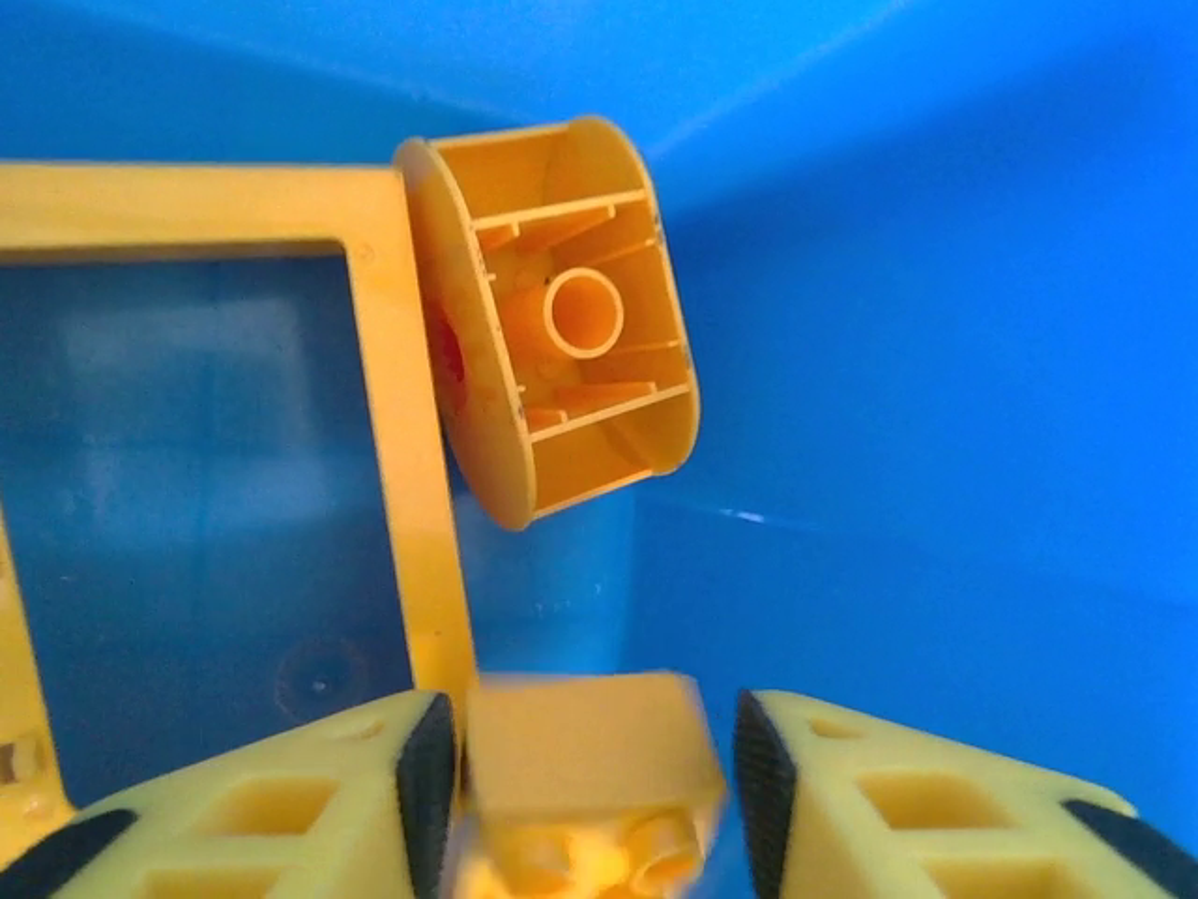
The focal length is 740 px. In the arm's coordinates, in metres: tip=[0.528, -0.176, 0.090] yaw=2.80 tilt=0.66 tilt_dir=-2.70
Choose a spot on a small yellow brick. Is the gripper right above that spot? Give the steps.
Small yellow brick: pixel (590, 759)
Where the gripper would land: (594, 730)
Error right in the picture: about -0.004 m
Error up in the picture: about -0.001 m
Picture right, in the arm's axes = (cos(yaw), sin(yaw)) = (cos(2.80), sin(2.80)) = (-0.942, 0.335)
Picture up, in the arm's axes = (-sin(yaw), cos(yaw)) = (-0.335, -0.942)
Move = error right * picture right + error up * picture up = -0.004 * (-0.942, 0.335) + (-0.001) * (-0.335, -0.942) = (0.004, 0.000) m
Target = tip + move = (0.528, -0.176) + (0.004, 0.000) = (0.532, -0.176) m
Distance to move = sqrt(0.004^2 + 0.000^2) = 0.004 m
Lined up (within 0.02 m)? 0.004 < 0.02, so yes
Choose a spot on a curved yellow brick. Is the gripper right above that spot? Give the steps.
Curved yellow brick: pixel (562, 375)
Where the gripper would land: (594, 730)
Error right in the picture: about 0.010 m (as if seen from straight overhead; perspective puts the point's pixel left of the landing spot)
Error up in the picture: about 0.048 m
Picture right, in the arm's axes = (cos(yaw), sin(yaw)) = (cos(2.80), sin(2.80)) = (-0.942, 0.335)
Picture up, in the arm's axes = (-sin(yaw), cos(yaw)) = (-0.335, -0.942)
Move = error right * picture right + error up * picture up = 0.010 * (-0.942, 0.335) + 0.048 * (-0.335, -0.942) = (-0.026, -0.042) m
Target = tip + move = (0.528, -0.176) + (-0.026, -0.042) = (0.502, -0.218) m
Distance to move = sqrt((-0.026)^2 + (-0.042)^2) = 0.049 m
Lined up (within 0.02 m)? 0.049 >= 0.02, so no
